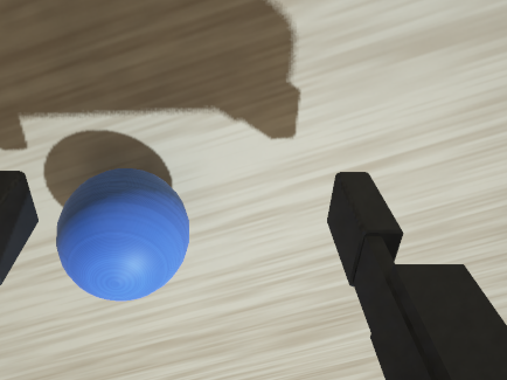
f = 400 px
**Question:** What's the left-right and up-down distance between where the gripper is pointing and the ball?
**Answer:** 1.6 cm left / 0.8 cm down.

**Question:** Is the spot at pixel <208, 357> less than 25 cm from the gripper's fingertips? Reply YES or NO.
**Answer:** YES.

